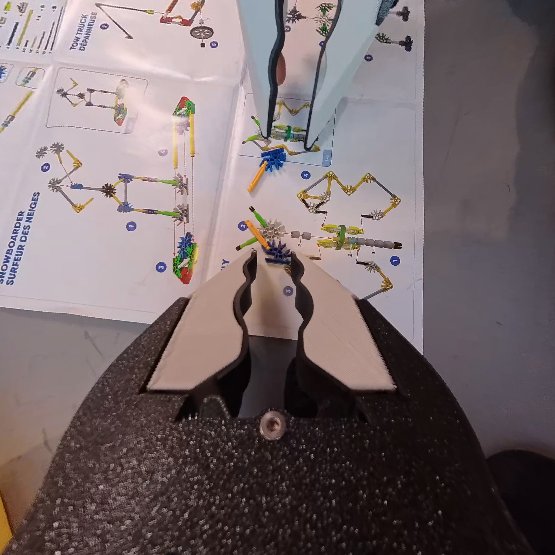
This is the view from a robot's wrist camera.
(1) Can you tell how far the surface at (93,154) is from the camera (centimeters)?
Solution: 16.9 centimeters
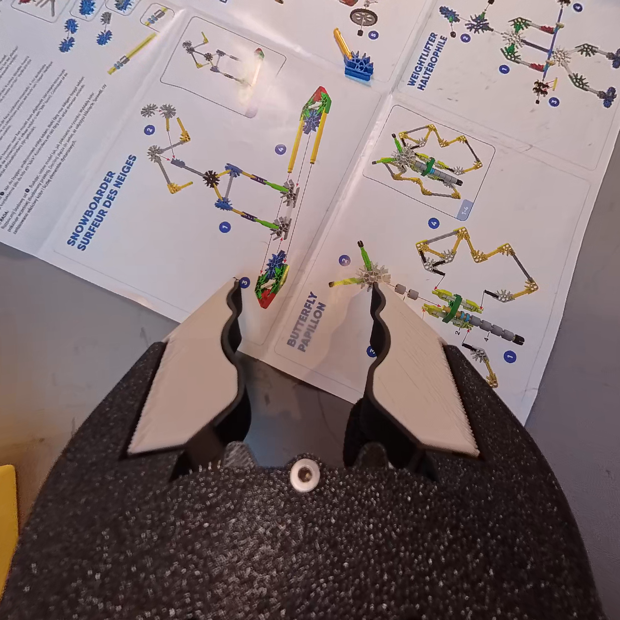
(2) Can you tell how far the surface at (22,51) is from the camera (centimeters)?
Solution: 16.6 centimeters
